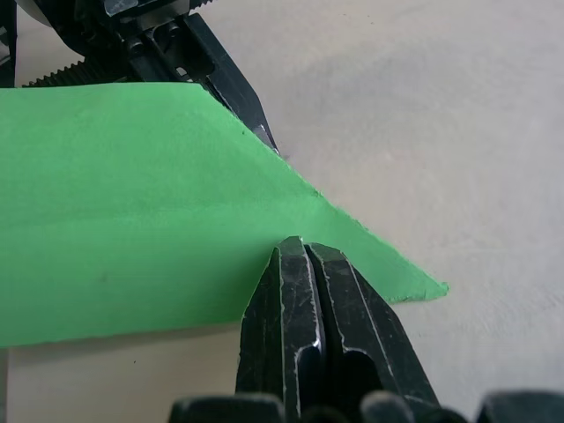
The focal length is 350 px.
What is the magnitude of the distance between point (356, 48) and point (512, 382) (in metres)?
0.16

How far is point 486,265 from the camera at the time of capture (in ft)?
0.36

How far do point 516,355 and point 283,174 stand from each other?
84 mm

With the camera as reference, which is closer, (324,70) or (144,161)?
(144,161)

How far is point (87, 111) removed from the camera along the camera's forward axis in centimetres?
10.3

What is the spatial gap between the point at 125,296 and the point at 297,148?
0.09 m

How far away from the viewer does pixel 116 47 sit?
0.370ft

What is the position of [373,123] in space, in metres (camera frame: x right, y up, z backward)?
(0.040, 0.037, -0.149)

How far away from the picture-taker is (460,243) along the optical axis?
11.4 centimetres

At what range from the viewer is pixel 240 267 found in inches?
3.97

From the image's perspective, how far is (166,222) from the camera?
0.10 m

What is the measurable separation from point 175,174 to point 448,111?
11.7 centimetres

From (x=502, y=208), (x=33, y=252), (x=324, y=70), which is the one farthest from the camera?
(x=324, y=70)

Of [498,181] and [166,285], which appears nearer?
[166,285]

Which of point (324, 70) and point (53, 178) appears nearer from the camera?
point (53, 178)

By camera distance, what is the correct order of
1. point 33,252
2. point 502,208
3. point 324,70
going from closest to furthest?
point 33,252
point 502,208
point 324,70

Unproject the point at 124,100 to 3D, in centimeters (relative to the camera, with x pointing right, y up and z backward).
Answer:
(-4.8, 3.4, -10.5)

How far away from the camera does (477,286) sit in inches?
4.15

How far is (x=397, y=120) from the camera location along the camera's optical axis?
148 mm

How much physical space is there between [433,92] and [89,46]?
140 millimetres

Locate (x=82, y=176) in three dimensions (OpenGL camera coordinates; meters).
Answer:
(-0.058, 0.009, -0.100)

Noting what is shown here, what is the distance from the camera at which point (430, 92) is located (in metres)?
0.15
